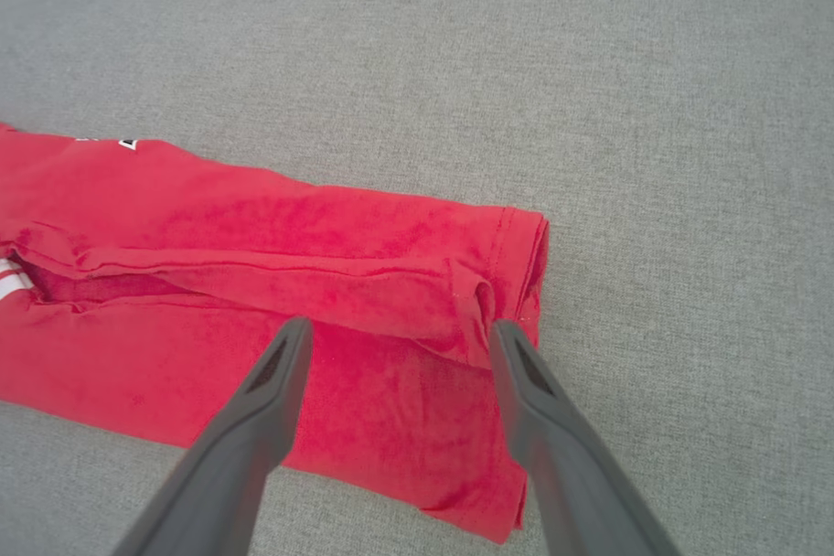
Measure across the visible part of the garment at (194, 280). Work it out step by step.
Real size ≈ 14.0 cm
Edge pixels: (160, 441), (220, 164)
Size in pixels = √((220 - 160)² + (441 - 164)²) = 283 px
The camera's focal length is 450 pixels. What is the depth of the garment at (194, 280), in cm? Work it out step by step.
Depth = focal length · real size / size in pixels = 450 · 14.0 / 283 = 22.3 cm
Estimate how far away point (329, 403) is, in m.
0.198
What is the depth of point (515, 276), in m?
0.180
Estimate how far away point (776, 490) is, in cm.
16.3
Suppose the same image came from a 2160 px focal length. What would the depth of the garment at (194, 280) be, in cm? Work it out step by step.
Depth = focal length · real size / size in pixels = 2160 · 14.0 / 283 = 106.9 cm
